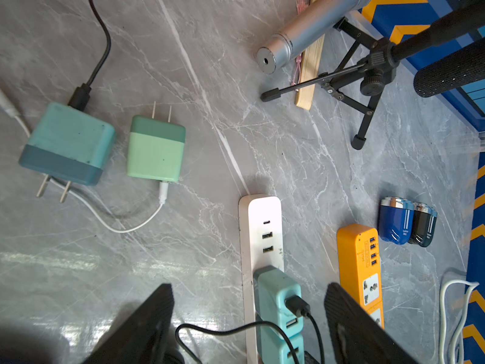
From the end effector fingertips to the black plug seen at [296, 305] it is 8.6 cm.
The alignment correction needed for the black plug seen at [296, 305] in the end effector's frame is 3.6 cm right and 6.8 cm down.
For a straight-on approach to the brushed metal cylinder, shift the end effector 8.1 cm right and 13.9 cm up.
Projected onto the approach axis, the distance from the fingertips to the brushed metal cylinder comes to 21.9 cm.
